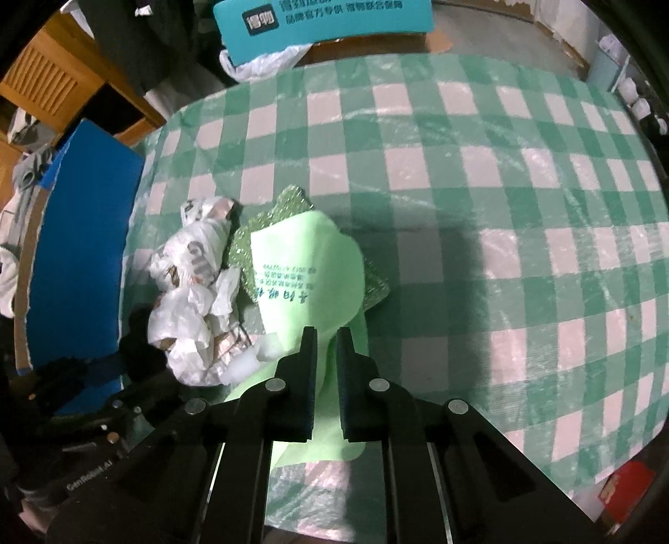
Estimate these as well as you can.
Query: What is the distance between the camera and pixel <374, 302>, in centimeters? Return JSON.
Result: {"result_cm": 15.7}
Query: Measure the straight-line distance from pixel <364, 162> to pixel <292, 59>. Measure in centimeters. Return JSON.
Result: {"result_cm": 30.5}
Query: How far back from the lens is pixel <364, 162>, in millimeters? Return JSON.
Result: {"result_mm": 182}
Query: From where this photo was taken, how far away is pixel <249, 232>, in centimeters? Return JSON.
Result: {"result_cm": 18.3}
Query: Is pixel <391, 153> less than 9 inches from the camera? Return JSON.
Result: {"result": true}
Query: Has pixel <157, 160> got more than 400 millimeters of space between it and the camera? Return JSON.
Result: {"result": false}
